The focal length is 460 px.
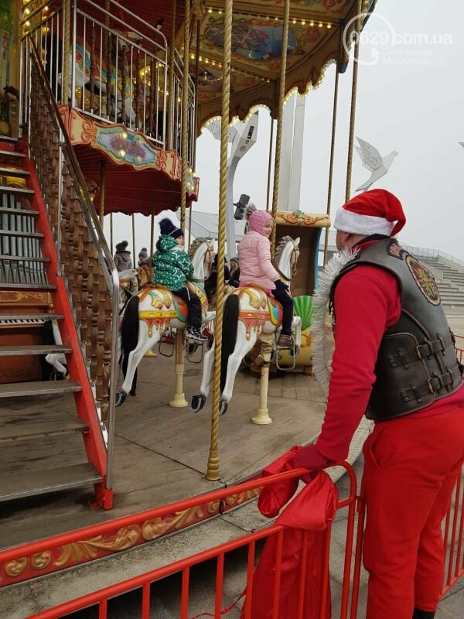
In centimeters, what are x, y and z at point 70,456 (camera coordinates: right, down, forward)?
(-107, 98, 306)

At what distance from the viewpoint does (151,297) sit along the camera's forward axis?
165 inches

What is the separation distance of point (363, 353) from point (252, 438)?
2.44 meters

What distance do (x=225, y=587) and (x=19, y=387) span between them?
1526mm

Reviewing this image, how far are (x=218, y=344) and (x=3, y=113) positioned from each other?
3907 millimetres

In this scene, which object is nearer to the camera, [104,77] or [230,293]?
[230,293]

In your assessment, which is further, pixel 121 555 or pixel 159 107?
pixel 159 107

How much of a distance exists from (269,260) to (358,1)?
3309mm

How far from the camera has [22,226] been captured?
14.8 ft

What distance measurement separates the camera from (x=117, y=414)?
14.0ft

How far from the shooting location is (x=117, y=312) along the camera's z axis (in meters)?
2.44

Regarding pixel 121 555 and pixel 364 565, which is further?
pixel 121 555

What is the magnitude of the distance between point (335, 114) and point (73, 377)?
19.5ft

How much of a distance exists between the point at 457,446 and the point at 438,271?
1466 inches

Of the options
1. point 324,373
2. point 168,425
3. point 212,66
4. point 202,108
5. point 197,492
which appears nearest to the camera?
point 324,373

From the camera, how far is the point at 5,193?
4.14m

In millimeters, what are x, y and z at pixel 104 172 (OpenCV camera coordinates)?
(-1568, -1682, 5664)

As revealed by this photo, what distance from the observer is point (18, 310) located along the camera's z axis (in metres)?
4.95

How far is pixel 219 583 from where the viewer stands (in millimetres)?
1263

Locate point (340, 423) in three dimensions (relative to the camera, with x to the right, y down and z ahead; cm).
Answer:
(34, 35, 144)

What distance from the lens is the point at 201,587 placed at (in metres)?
2.33

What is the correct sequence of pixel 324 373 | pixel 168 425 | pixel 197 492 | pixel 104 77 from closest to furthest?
1. pixel 324 373
2. pixel 197 492
3. pixel 168 425
4. pixel 104 77

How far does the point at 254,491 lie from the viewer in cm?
285
